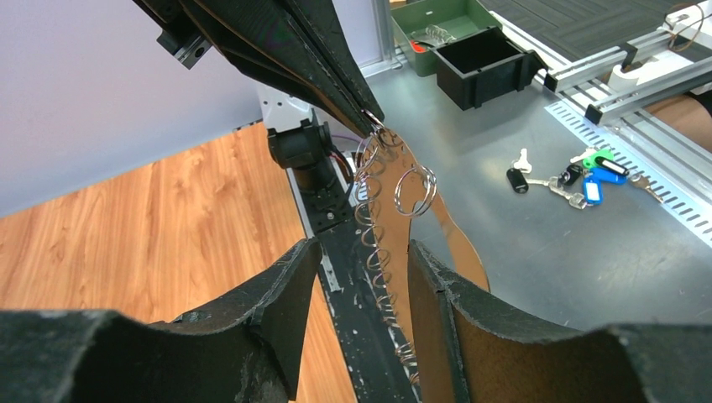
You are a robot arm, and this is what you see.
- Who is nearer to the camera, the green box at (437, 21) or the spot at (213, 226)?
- The spot at (213, 226) is the nearer one.
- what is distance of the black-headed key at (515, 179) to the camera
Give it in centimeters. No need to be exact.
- Around 55 centimeters.
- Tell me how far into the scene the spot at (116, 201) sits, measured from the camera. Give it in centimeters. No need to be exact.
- Maybe 69 centimeters.
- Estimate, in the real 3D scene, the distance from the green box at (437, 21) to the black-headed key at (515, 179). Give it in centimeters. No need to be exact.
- I get 51 centimeters.
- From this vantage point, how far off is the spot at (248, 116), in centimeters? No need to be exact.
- It's roughly 83 centimeters from the lens.
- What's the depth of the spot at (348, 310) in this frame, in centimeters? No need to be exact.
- Depth: 48 centimeters.
